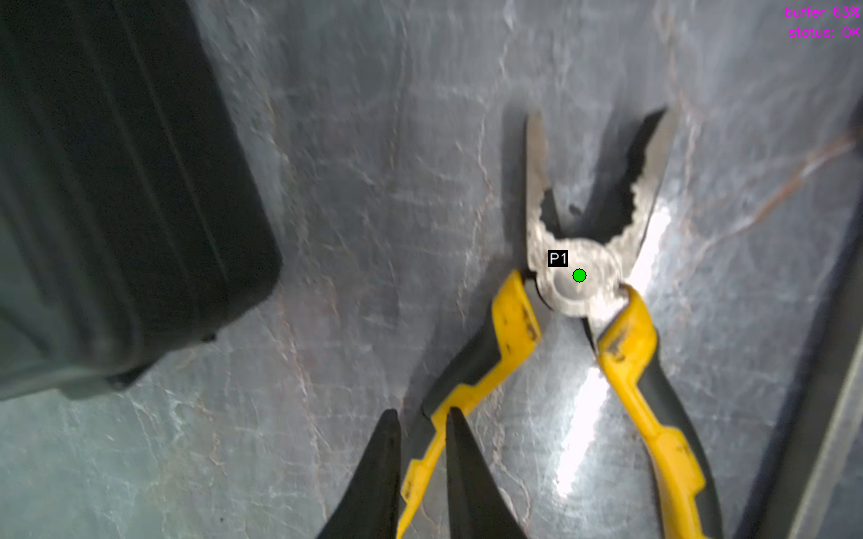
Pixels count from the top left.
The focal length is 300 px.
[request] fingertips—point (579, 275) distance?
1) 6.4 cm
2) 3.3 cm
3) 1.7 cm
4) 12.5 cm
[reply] 1
